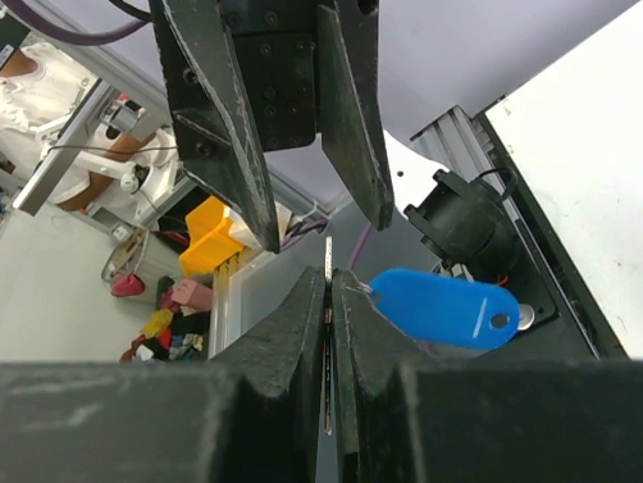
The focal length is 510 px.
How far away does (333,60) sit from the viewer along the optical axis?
18.4 centimetres

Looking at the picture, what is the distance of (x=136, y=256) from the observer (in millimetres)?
2571

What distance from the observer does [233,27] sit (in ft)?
0.622

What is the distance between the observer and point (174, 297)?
2.501 metres

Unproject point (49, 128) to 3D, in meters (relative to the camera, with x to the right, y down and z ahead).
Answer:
(-0.657, -0.273, 1.218)

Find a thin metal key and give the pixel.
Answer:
(328, 253)

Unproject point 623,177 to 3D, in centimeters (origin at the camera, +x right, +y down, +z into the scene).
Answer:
(32.7, -6.9, 52.9)

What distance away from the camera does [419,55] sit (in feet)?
2.338

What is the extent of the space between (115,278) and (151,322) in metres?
0.319

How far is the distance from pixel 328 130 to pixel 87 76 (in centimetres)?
143.8

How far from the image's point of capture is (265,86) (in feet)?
0.675

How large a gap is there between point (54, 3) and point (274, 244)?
1.967ft

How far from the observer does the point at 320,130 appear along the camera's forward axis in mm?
213

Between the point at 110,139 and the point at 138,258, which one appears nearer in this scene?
the point at 110,139

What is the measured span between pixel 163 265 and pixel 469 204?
2375 mm

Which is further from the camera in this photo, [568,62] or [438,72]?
[438,72]

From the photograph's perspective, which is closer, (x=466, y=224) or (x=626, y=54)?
(x=466, y=224)

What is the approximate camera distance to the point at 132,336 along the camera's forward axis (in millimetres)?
2559
